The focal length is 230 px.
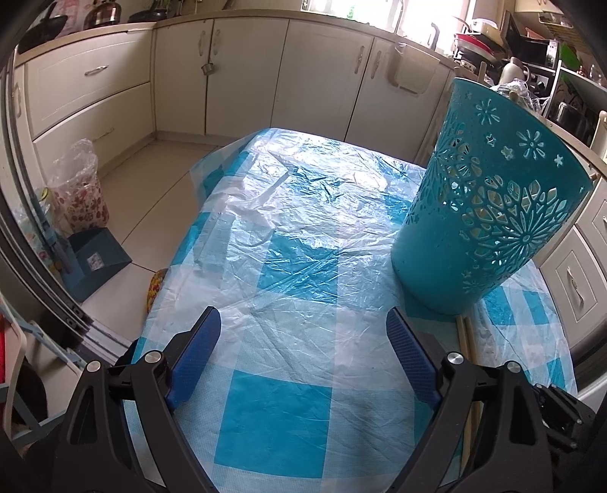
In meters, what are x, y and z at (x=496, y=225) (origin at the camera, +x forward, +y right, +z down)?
(0.096, 0.108, -0.012)

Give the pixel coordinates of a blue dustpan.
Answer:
(94,261)

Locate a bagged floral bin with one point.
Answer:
(80, 197)

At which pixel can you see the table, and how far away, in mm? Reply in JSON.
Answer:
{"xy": [288, 424], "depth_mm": 92}

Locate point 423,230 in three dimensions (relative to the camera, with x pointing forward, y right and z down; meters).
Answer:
(0.145, 0.084, -0.011)

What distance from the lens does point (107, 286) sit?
511 millimetres

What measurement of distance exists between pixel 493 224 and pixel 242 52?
1.155 metres

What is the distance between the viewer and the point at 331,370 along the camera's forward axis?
0.114 m

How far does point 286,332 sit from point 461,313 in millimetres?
145

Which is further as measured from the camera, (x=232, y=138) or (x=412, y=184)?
(x=232, y=138)

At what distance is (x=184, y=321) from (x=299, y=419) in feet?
0.266

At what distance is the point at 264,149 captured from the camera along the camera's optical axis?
10.68 inches

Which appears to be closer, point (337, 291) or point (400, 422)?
point (400, 422)

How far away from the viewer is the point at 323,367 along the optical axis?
11.5cm

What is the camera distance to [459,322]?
0.151m

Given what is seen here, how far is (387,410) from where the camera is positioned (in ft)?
0.334

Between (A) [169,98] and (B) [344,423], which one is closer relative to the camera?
(B) [344,423]

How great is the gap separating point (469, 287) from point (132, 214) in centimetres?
98.3

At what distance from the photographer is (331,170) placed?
10.64 inches

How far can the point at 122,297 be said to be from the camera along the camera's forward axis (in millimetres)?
507

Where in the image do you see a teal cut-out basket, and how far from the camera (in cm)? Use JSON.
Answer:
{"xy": [489, 213], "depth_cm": 9.7}
